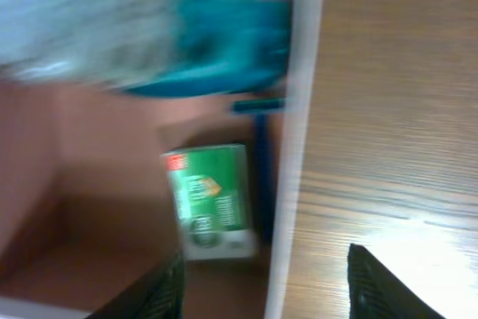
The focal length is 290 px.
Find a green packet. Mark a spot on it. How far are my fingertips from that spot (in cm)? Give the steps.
Where the fingertips would meet: pixel (255, 264), depth: about 9.5 cm
Green packet: pixel (206, 168), depth: about 20.4 cm
Ahead = object depth - fingertip depth = 20.4 - 9.5 = 10.9 cm
Right of the fingertips: about -3.5 cm
Down from the fingertips: about -2.8 cm
Straight-line distance = sqrt(ahead^2 + right^2 + down^2) = sqrt(10.9^2 + (-3.5)^2 + (-2.8)^2) = 11.8 cm
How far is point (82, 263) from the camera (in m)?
0.231
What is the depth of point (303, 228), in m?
0.238
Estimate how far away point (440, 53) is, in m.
0.196
